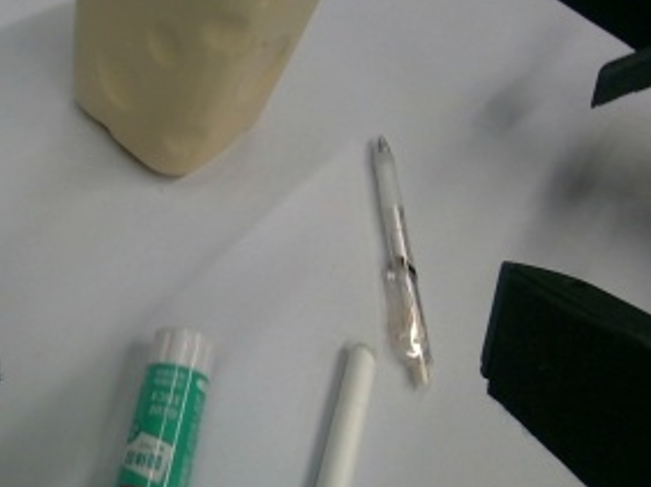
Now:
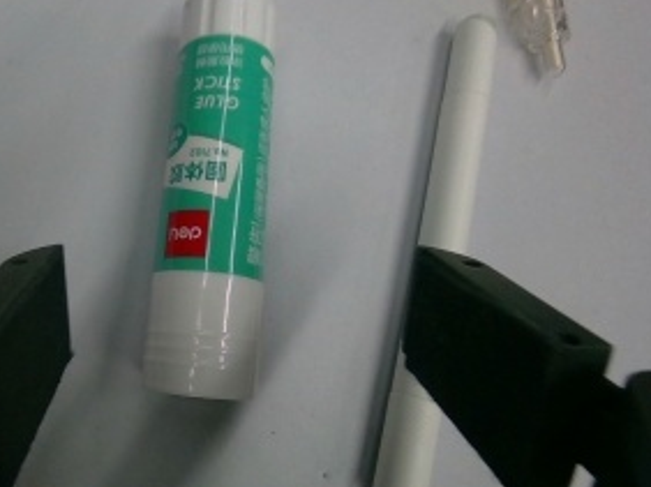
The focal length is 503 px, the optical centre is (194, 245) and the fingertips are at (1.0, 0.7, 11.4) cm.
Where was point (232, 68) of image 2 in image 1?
[174, 388]
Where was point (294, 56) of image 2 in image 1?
[230, 364]
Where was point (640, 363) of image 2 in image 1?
out of view
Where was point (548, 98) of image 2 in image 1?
[422, 403]
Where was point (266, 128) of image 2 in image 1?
[195, 430]
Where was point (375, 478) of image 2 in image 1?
out of view
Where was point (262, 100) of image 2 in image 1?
[193, 411]
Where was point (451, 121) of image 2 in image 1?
[338, 424]
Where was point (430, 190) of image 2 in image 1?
[319, 478]
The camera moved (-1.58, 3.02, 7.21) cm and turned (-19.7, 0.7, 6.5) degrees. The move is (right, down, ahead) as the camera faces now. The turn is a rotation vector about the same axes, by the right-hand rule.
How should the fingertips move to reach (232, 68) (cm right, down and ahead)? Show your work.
Same point in image 1: (174, 388)
Lens distortion: small
Without the rotation = (174, 388) rotated by (19.7, -0.7, -6.5) degrees = (175, 213)
Parallax in y = 213 - 68 = 145 px
Pixels from centre = 213 - 245 = -32 px
Depth = (focal length × move down - pixels from centre × move ahead) / parallax = (503 × 3.02 - (-32) × 7.21) / 145 = (1519.06 - (-230.72)) / 145 = 1749.78 / 145 = 12.1 cm
Right of the camera = (x - centre x) × depth / focal length = (232 - 194) × 12.1 / 503 = 0.9 cm
Down from the camera = (y - centre y) × depth / focal length = (68 - 245) × 12.1 / 503 = -4.3 cm
Offset = (right, down, depth) - fingertips = (0.9, -4.3, 12.1) - (1.0, 0.7, 11.4) = (-0.1, -5.0, 0.7) cm
If I closed now, would that point be between the fingertips? no
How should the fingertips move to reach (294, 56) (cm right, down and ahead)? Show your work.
Same point in image 1: (230, 364)
Lens distortion: small
Without the rotation = (230, 364) rotated by (19.7, -0.7, -6.5) degrees = (226, 185)
Parallax in y = 185 - 56 = 129 px
Pixels from centre = 185 - 245 = -60 px
Depth = (focal length × move down - pixels from centre × move ahead) / parallax = (503 × 3.02 - (-60) × 7.21) / 129 = (1519.06 - (-432.6)) / 129 = 1951.66 / 129 = 15.1 cm
Right of the camera = (x - centre x) × depth / focal length = (294 - 194) × 15.1 / 503 = 3.0 cm
Down from the camera = (y - centre y) × depth / focal length = (56 - 245) × 15.1 / 503 = -5.7 cm
Offset = (right, down, depth) - fingertips = (3.0, -5.7, 15.1) - (1.0, 0.7, 11.4) = (2.0, -6.4, 3.7) cm
If I closed now, would that point be between the fingertips? no
